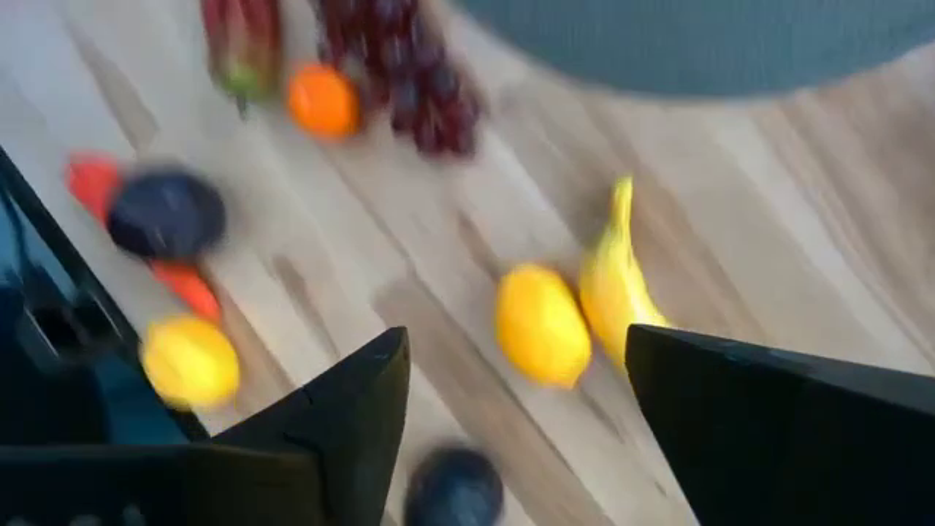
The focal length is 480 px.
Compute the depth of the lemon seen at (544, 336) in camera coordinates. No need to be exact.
Maybe 24 cm.

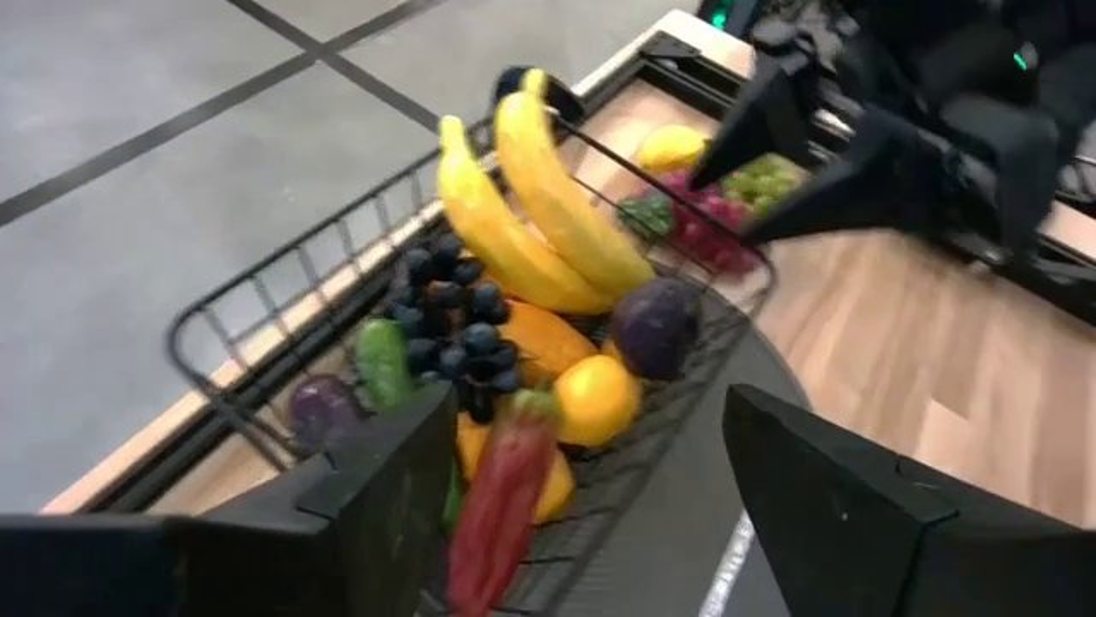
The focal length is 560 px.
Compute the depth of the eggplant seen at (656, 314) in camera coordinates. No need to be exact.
Maybe 33 cm.

